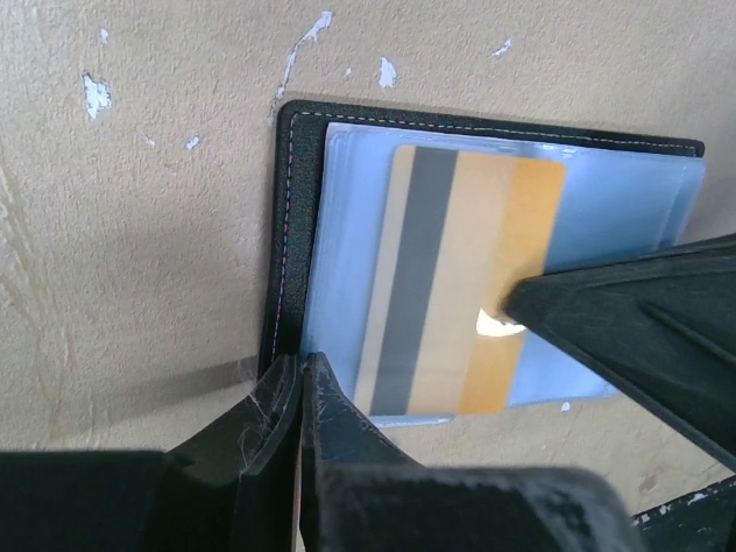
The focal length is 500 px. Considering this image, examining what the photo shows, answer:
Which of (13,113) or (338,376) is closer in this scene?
(13,113)

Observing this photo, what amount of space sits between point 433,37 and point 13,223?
0.11 m

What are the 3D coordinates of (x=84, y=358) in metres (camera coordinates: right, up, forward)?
(-0.074, -0.022, 0.125)

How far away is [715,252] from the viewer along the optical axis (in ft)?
0.48

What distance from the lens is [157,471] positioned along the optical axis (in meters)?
0.03

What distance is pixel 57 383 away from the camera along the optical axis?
12.4 cm

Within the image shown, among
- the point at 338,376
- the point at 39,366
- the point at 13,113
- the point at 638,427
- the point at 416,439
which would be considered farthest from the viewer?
the point at 638,427

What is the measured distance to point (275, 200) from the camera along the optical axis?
130mm

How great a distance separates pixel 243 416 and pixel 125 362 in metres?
0.06

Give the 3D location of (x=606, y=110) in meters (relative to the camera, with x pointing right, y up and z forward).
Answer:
(0.077, 0.054, 0.169)

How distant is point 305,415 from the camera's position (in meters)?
0.09

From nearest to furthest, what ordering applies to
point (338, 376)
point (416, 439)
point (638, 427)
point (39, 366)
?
point (39, 366) → point (338, 376) → point (416, 439) → point (638, 427)

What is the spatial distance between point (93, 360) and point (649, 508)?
0.31 m

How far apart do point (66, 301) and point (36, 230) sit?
1.9 cm

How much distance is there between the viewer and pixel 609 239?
17.8 cm

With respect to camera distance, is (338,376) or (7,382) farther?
(338,376)

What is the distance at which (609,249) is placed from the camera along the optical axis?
0.589ft

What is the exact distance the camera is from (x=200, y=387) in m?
0.14

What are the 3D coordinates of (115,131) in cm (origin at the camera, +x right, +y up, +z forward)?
(-5.7, 3.3, 10.9)

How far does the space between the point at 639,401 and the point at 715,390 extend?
0.02m

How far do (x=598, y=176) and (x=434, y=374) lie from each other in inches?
3.27

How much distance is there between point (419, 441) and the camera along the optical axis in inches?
7.61

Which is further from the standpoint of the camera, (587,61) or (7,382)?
(587,61)
